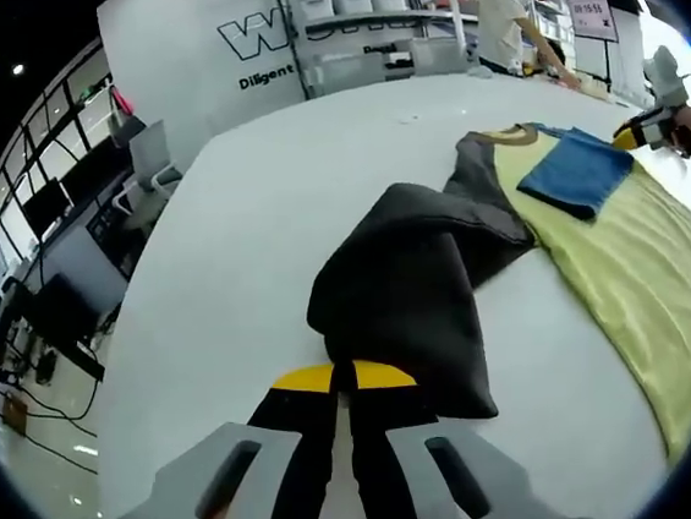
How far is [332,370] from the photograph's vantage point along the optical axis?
0.097 metres

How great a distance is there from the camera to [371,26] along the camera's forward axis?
1877 mm

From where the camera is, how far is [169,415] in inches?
4.74

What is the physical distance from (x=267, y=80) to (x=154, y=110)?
1136 millimetres

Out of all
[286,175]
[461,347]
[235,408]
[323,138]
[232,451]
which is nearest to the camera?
[232,451]

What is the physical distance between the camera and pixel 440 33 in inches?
79.28

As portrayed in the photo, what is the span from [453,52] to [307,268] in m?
2.628

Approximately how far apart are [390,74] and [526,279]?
7.272ft

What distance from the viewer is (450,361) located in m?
0.097

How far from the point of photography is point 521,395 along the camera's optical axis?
0.308 ft

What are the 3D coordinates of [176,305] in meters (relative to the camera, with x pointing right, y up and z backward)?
(-0.151, -0.043, -0.196)

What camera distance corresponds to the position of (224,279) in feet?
0.675

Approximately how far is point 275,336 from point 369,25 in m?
3.021

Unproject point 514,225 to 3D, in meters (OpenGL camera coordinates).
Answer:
(0.125, 0.023, -0.161)

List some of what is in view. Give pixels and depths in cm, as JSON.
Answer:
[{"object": "white table", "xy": [258, 223], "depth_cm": 25.7}]

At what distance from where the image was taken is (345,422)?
10.8 cm

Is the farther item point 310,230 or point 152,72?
point 152,72

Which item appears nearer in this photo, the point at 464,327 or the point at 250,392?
the point at 464,327
